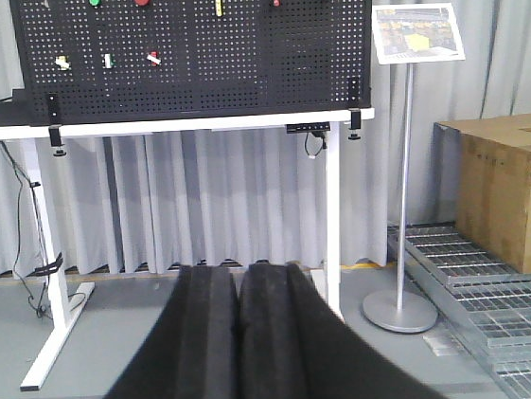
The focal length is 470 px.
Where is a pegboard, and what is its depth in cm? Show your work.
Position in the image: (292, 56)
Edge pixels: (18, 43), (369, 43)
Apparent size = 369 - 18 = 351 px
True size ≈ 96.8 cm
Depth = focal length × true size / apparent size = 470 × 96.8 / 351 = 129.6 cm
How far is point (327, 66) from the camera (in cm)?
134.5
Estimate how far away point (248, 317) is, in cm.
9.3
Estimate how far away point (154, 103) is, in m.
1.349
